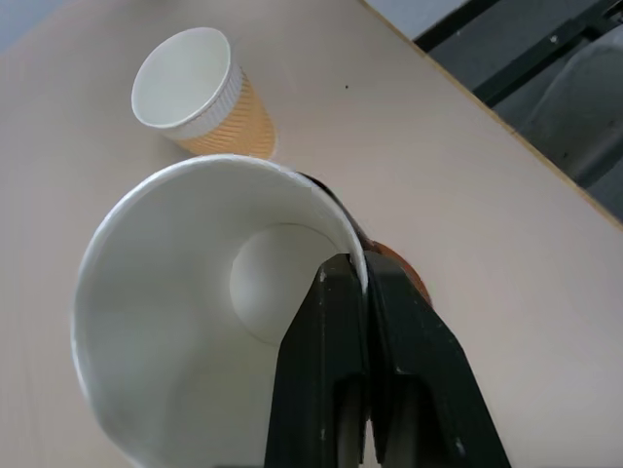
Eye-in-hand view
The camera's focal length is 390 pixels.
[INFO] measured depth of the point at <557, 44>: 87 centimetres
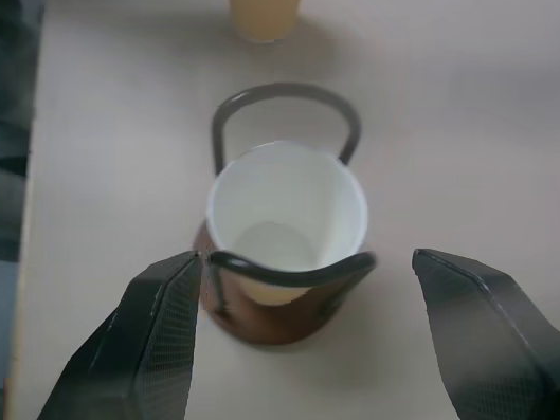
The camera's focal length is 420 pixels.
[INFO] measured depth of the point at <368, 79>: 35 centimetres
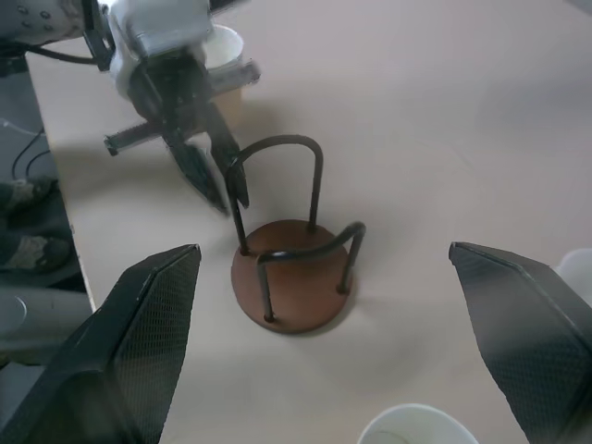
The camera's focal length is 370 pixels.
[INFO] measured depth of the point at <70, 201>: 34 centimetres
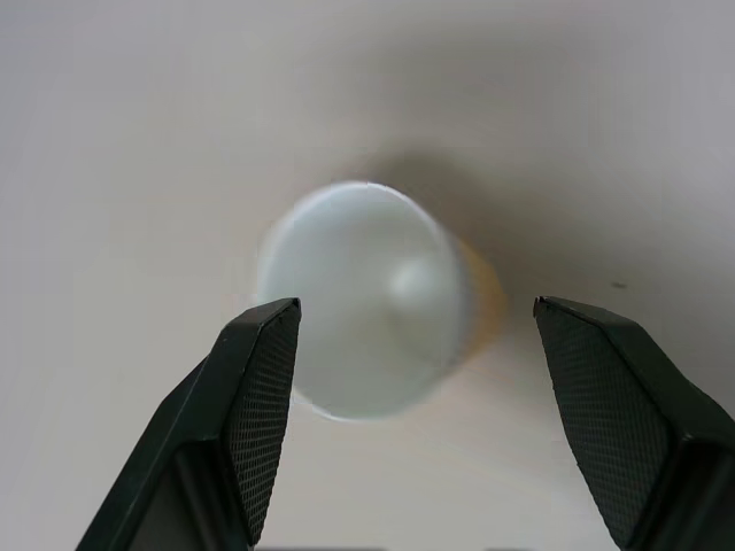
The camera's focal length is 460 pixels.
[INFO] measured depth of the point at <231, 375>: 7 centimetres
